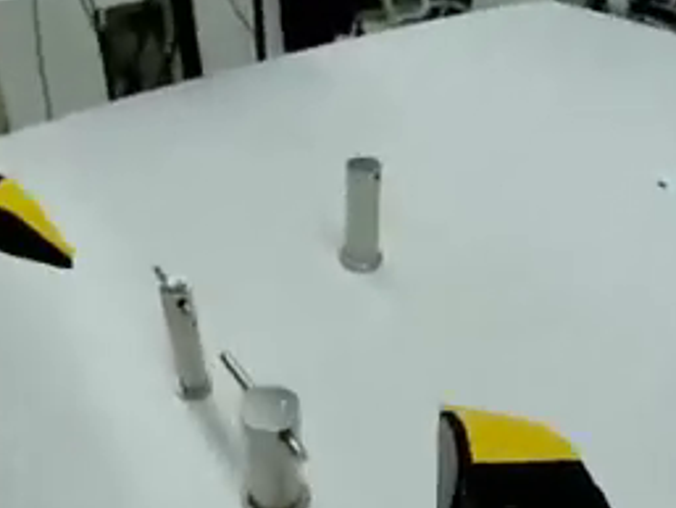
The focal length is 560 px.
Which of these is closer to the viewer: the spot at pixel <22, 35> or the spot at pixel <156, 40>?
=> The spot at pixel <22, 35>
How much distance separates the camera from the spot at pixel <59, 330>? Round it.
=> 28 centimeters
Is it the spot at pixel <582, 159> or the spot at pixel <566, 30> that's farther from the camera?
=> The spot at pixel <566, 30>
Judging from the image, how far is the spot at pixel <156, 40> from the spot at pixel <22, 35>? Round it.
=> 56 centimeters
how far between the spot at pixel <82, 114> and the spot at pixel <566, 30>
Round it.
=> 73 centimeters
